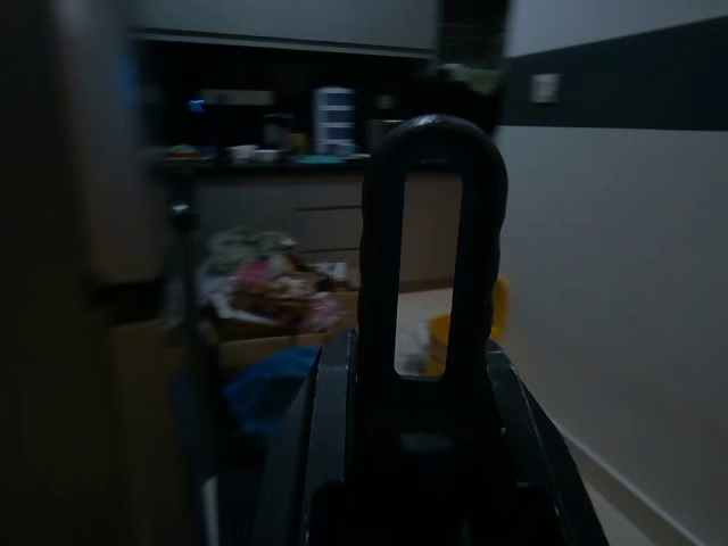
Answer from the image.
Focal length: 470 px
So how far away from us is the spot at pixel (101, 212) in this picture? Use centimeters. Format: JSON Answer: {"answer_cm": 45.6}
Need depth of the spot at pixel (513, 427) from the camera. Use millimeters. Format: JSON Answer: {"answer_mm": 73}
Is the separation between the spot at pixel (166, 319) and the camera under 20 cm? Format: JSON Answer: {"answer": false}
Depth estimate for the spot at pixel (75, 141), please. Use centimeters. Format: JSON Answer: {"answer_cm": 43.5}
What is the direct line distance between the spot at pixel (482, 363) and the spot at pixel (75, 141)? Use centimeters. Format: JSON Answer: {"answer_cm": 48.0}
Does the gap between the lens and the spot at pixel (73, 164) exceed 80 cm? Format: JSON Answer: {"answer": false}
